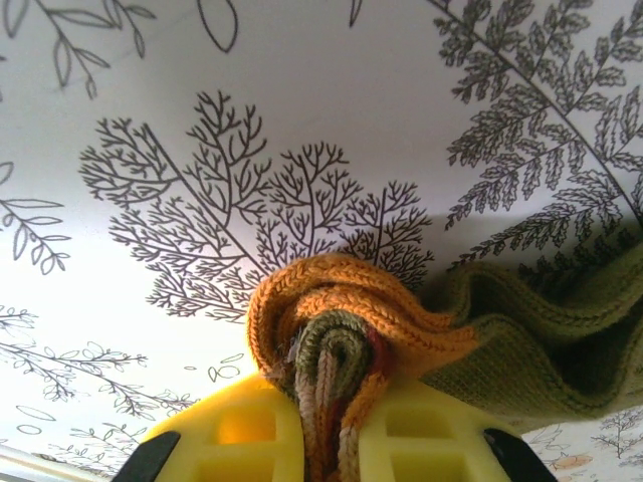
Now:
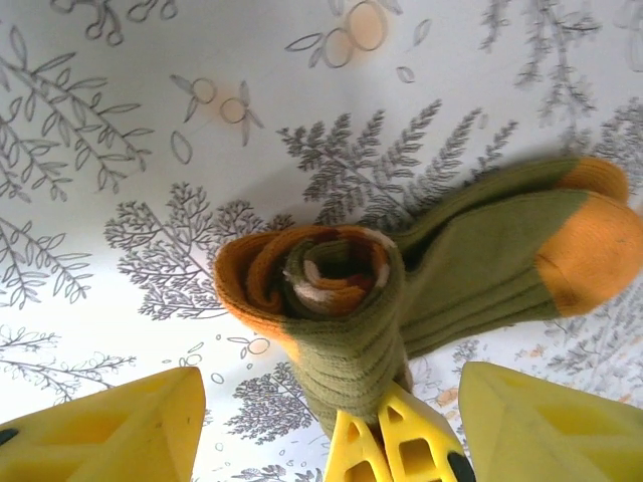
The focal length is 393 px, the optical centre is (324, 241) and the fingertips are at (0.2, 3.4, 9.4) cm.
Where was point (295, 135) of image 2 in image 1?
[464, 13]
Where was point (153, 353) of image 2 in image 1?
[170, 356]
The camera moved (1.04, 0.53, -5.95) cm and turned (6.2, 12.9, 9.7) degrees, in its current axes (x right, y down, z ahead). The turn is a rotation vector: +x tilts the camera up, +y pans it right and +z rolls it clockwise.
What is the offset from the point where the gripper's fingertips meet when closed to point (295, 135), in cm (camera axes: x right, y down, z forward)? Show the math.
Match in image 1: (464, 13)
Lens distortion: small
Without the rotation = (464, 13) rotated by (-6.2, -12.9, -9.7) degrees = (333, 63)
Disparity in y = 63 − 135 = -72 px
Pixels from centre = 63 − 241 = -178 px
Depth = (focal length × move down − pixels from centre × move ahead) ÷ disparity = (393 × 0.53 − (-178) × (-5.95)) ÷ (-72) = (208.29 − 1059.1) ÷ (-72) = -850.81 ÷ (-72) = 11.8 cm
Right of the camera = (x − centre x) × depth ÷ focal length = (295 − 324) × 11.8 ÷ 393 = -0.9 cm
Down from the camera = (y − centre y) × depth ÷ focal length = (135 − 241) × 11.8 ÷ 393 = -3.2 cm
From the fingertips = (right, down, depth) − fingertips = (-0.9, -3.2, 11.8) − (0.2, 3.4, 9.4) = (-1.1, -6.6, 2.4) cm
Is that point where the fingertips would close? no
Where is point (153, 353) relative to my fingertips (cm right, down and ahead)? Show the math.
Match in image 1: (170, 356)
Lens distortion: small
Without the rotation = (170, 356) rotated by (-6.2, -12.9, -9.7) degrees = (77, 459)
Disparity in y = 459 − 353 = 106 px
Pixels from centre = 459 − 241 = 218 px
Depth = (focal length × move down − pixels from centre × move ahead) ÷ disparity = (393 × 0.53 − 218 × (-5.95)) ÷ 106 = (208.29 − (-1297.1)) ÷ 106 = 1505.39 ÷ 106 = 14.2 cm
Right of the camera = (x − centre x) × depth ÷ focal length = (153 − 324) × 14.2 ÷ 393 = -6.2 cm
Down from the camera = (y − centre y) × depth ÷ focal length = (353 − 241) × 14.2 ÷ 393 = 4.0 cm
From the fingertips = (right, down, depth) − fingertips = (-6.2, 4.0, 14.2) − (0.2, 3.4, 9.4) = (-6.4, 0.6, 4.8) cm
Is that point where the fingertips would close? no
